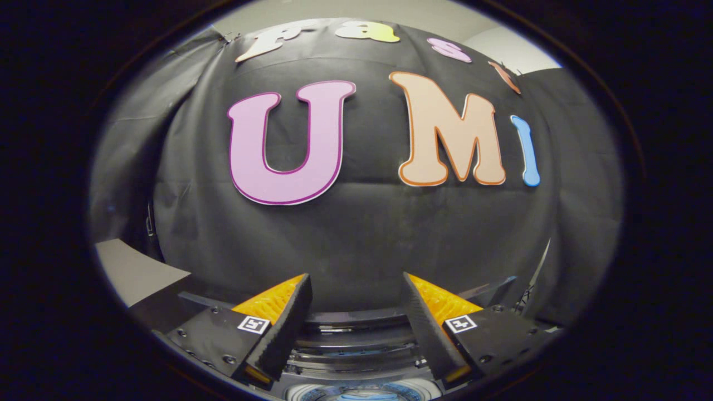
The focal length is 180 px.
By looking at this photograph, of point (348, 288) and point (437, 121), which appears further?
point (348, 288)

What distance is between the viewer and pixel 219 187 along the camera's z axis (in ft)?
1.11

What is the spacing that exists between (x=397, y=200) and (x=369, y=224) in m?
0.08

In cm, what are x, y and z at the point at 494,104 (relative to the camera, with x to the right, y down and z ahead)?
(40.5, -36.0, 34.3)

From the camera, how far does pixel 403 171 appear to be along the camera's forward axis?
0.34 m

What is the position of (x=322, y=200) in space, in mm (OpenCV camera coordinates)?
(-74, -18, 352)

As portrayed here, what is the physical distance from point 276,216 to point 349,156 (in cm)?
20.5

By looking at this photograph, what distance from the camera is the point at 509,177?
370mm

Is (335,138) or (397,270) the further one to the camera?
(397,270)

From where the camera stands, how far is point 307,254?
0.36 m

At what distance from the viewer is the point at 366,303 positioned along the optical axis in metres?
0.38

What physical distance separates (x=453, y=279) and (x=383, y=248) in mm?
220

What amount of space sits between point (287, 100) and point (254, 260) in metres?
0.43

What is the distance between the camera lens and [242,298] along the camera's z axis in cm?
37.8

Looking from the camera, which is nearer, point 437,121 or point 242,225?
point 437,121

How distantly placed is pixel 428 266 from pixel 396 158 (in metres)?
0.28

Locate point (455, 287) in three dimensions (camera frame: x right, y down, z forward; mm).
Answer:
(249, 237, 388)

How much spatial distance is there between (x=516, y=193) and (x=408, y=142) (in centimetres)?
36.9

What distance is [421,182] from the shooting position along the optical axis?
0.35m

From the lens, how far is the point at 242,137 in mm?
322

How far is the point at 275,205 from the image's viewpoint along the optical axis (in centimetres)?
35.3
